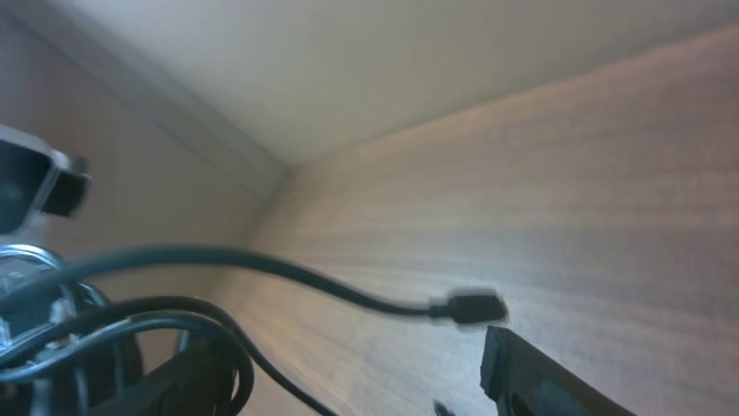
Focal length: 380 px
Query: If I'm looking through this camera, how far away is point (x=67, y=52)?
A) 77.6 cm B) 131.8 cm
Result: A) 77.6 cm
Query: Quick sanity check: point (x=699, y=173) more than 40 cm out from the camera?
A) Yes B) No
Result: B) No
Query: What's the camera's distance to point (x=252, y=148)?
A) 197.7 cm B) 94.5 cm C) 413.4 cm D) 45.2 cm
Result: B) 94.5 cm
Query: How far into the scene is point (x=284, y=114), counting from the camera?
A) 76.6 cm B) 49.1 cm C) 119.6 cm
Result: A) 76.6 cm
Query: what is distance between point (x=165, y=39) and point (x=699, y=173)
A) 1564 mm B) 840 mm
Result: B) 840 mm
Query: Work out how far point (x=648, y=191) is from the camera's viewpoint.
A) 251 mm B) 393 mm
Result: A) 251 mm
